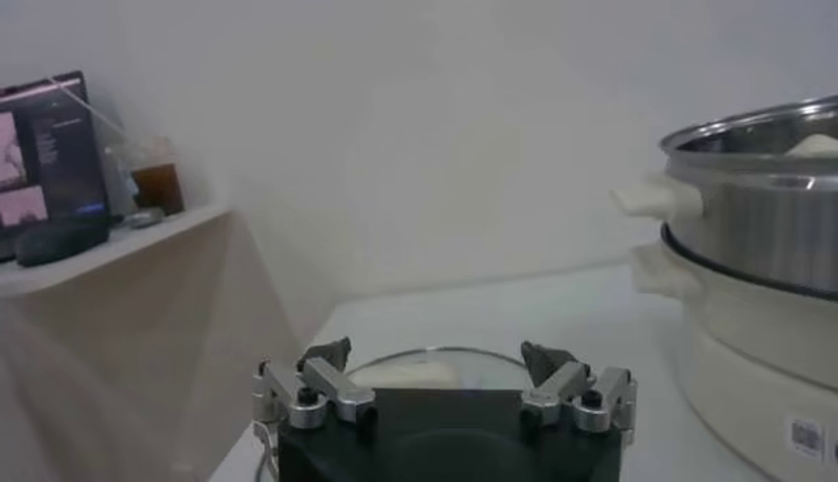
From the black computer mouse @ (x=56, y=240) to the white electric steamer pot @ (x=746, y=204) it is 0.680m.
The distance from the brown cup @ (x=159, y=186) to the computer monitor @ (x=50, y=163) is 0.221m.
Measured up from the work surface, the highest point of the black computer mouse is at 0.233m.
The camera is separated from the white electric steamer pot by 0.242m.
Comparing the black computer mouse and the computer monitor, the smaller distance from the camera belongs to the black computer mouse.
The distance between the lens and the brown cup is 0.700m.
